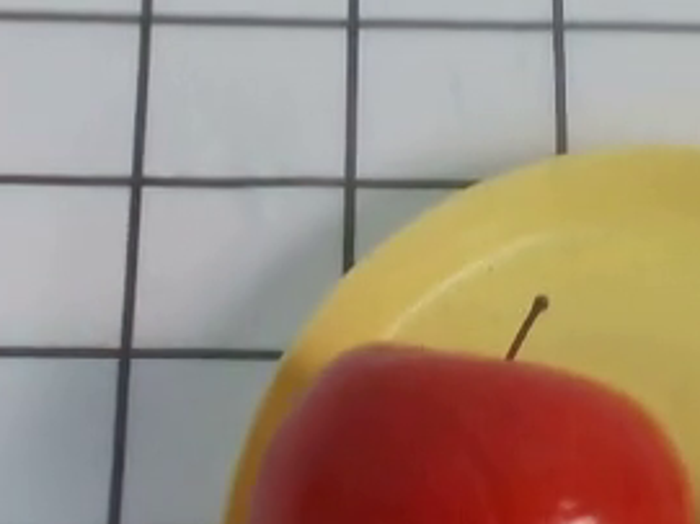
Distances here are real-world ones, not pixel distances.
Operator: How far are the point at (688, 393) and the point at (595, 300) from each other?
Robot: 3 centimetres
Operator: If I'm looking through this camera, how far away is the point at (122, 29)?
1. 78 centimetres
2. 36 centimetres
Robot: 2.
Operator: From the point at (122, 29), how far is the point at (86, 231)?
1. 3 centimetres
2. 5 centimetres
Robot: 2.
Operator: How far off is the point at (688, 393) from whoever took this picture?
1. 159 centimetres
2. 73 centimetres
3. 346 centimetres
4. 33 centimetres
Robot: 4.
